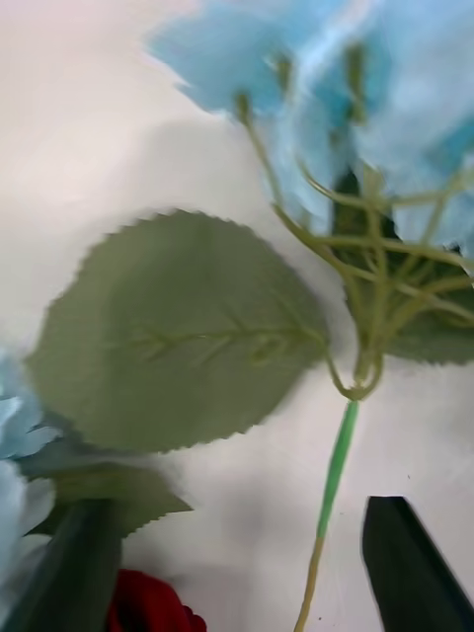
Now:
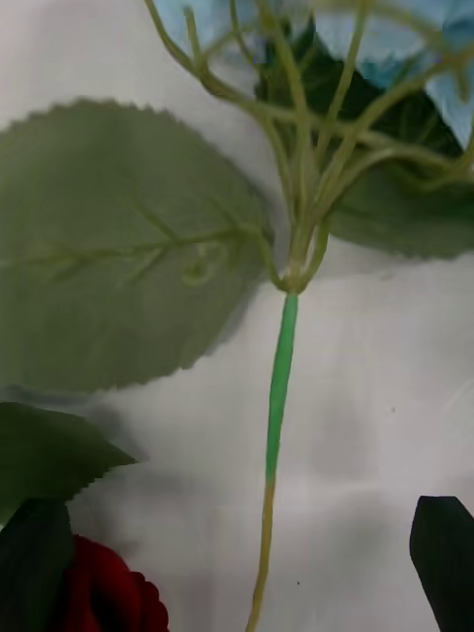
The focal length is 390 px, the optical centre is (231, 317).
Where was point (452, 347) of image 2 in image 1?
[459, 434]
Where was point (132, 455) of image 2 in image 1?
[187, 503]
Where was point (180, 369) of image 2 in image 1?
[236, 433]
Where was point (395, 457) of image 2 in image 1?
hidden
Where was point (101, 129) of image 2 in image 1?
[191, 236]
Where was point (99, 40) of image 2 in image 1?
[197, 168]
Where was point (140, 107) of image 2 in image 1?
[224, 220]
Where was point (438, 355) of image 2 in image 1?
[447, 439]
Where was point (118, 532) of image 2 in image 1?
[167, 570]
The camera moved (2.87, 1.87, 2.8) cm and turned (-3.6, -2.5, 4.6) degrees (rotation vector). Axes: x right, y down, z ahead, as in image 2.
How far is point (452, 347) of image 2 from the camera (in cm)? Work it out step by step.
Same point in image 1: (459, 434)
Lens distortion: small
Corrected for the turn = (459, 434) rotated by (3.6, 2.5, -4.6) degrees = (487, 391)
Parallax in y = 391 − 347 = 44 px
Pixels from centre = 391 − 317 = 74 px
Depth = (focal length × move down − pixels from centre × move ahead) ÷ parallax = (390 × 1.87 − 74 × 2.8) ÷ 44 = (729.3 − 207.2) ÷ 44 = 522.1 ÷ 44 = 11.9 cm
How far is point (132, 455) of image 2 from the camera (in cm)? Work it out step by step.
Same point in image 1: (187, 503)
Lens distortion: small
Corrected for the turn = (187, 503) rotated by (3.6, 2.5, -4.6) degrees = (219, 475)
Parallax in x = 219 − 132 = 87 px
Pixels from centre = 219 − 231 = -12 px
Depth = (focal length × move right − pixels from centre × move ahead) ÷ parallax = (390 × 2.87 − (-12) × 2.8) ÷ 87 = (1119.3 − (-33.6)) ÷ 87 = 1152.9 ÷ 87 = 13.3 cm
